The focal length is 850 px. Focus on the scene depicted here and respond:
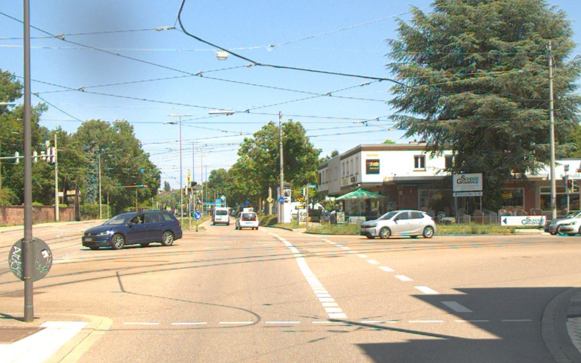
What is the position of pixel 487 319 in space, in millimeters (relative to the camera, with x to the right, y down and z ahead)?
(2763, 1854, 11964)

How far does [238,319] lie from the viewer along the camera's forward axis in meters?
11.9

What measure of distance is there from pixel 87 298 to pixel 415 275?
7.91 metres

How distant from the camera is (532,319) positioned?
1195 cm

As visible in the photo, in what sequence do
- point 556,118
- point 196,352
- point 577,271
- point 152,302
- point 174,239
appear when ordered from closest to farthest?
point 196,352, point 152,302, point 577,271, point 174,239, point 556,118

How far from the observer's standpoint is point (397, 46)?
218 ft

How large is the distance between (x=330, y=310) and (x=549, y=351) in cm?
429

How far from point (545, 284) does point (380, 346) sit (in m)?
8.49

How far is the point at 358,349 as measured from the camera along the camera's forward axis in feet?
31.3

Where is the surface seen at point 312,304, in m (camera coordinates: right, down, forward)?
(0.36, 1.92, 13.87)

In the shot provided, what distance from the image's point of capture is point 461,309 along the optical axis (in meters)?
13.1

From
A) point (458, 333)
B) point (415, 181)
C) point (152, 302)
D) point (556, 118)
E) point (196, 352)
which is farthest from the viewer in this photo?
point (415, 181)

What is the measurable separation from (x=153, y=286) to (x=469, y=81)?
4785 cm

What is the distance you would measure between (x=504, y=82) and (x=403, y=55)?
918 centimetres

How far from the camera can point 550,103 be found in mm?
56081

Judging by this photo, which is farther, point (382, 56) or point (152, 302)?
point (382, 56)

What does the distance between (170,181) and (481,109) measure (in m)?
23.9

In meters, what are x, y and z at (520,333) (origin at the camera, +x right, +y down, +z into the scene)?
(2.90, 1.82, 10.74)

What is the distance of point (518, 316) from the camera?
486 inches

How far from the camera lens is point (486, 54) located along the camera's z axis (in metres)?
61.7

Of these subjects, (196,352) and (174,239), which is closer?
(196,352)

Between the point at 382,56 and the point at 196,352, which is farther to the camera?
the point at 382,56

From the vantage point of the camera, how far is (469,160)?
6270cm
